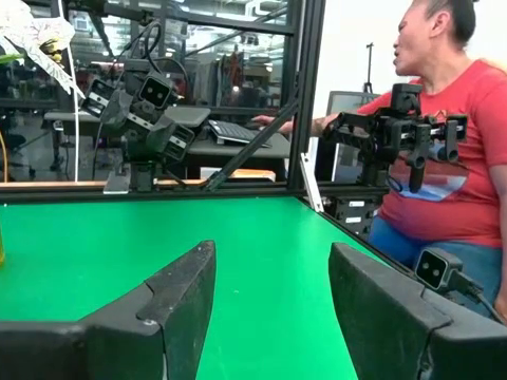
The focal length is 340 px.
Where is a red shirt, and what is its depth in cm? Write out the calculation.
Position in the image: (451, 211)
Edges: (437, 239), (505, 72)
Span in the image = √((505 - 437)² + (239 - 72)²) = 180 px
True span ≈ 39.5 cm
Depth = focal length × true span / span in the image = 340 × 39.5 / 180 = 74.6 cm
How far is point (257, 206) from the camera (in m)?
0.785
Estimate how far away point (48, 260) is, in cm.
49.6
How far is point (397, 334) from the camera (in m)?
0.066
